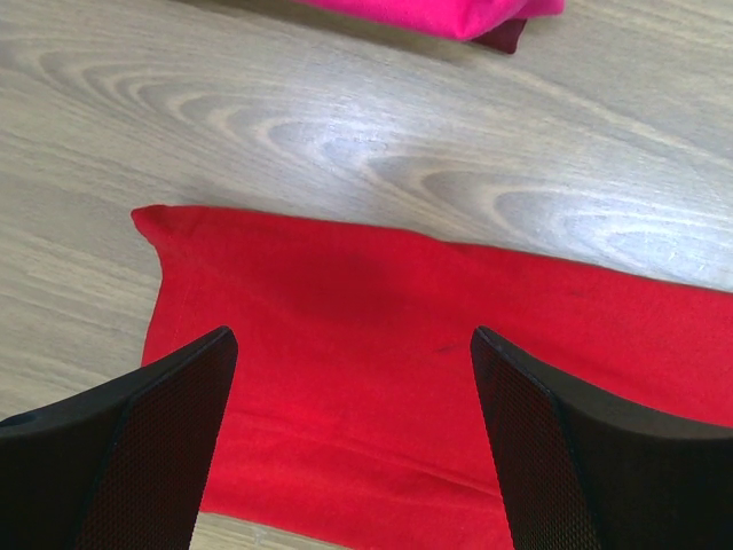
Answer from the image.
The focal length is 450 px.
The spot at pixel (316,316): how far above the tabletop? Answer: ~0.0 centimeters.
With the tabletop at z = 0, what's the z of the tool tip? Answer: ~8.0 centimeters.
